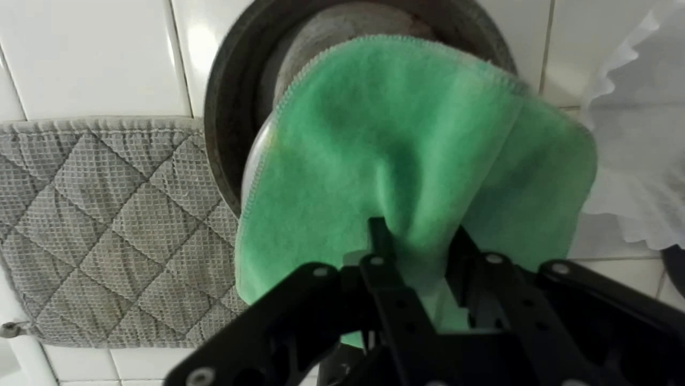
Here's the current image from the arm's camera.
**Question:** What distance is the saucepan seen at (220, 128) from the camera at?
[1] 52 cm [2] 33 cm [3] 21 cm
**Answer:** [3] 21 cm

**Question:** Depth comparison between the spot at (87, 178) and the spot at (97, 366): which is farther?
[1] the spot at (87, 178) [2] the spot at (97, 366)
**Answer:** [2] the spot at (97, 366)

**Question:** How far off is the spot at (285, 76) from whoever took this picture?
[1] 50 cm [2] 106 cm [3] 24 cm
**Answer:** [3] 24 cm

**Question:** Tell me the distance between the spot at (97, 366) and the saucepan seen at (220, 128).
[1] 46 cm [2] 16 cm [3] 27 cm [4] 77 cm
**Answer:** [3] 27 cm

